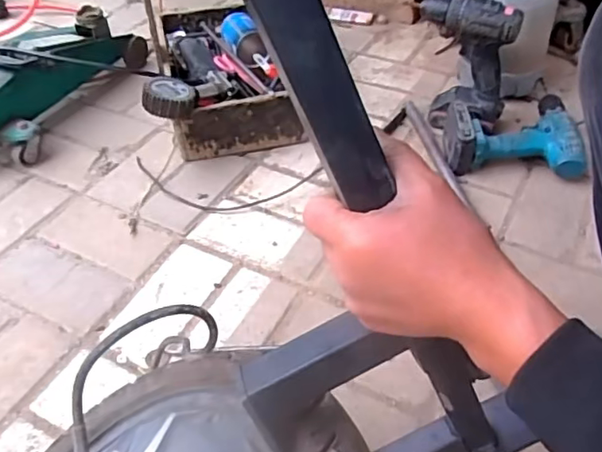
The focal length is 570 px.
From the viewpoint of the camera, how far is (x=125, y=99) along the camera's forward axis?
41.41 inches

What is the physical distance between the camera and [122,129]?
38.85 inches

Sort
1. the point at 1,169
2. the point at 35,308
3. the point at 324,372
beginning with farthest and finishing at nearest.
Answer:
the point at 1,169 > the point at 35,308 > the point at 324,372

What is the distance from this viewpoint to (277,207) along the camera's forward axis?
0.841m

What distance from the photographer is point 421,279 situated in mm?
292

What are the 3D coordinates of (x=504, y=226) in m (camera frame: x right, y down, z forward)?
(0.286, 0.001, 0.806)

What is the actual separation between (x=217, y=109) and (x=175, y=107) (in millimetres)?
85

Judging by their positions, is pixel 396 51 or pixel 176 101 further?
pixel 396 51

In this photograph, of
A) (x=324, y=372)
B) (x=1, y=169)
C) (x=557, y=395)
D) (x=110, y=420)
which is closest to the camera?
(x=557, y=395)

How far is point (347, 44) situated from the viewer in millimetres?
1189

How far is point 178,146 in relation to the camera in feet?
3.067

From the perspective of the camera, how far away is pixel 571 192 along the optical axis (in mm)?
849

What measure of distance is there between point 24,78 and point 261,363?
29.54 inches

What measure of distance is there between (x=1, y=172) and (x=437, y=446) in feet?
2.588

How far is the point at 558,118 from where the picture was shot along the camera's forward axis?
0.889 metres

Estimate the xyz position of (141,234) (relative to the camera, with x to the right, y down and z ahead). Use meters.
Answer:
(-0.225, 0.012, 0.807)

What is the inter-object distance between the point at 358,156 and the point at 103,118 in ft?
2.702

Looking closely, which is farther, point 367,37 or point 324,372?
point 367,37

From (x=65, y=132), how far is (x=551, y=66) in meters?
0.893

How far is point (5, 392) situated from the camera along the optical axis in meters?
0.631

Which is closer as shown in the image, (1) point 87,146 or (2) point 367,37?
(1) point 87,146

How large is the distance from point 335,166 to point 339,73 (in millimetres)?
49

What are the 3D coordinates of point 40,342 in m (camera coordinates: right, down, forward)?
(-0.307, 0.137, 0.675)
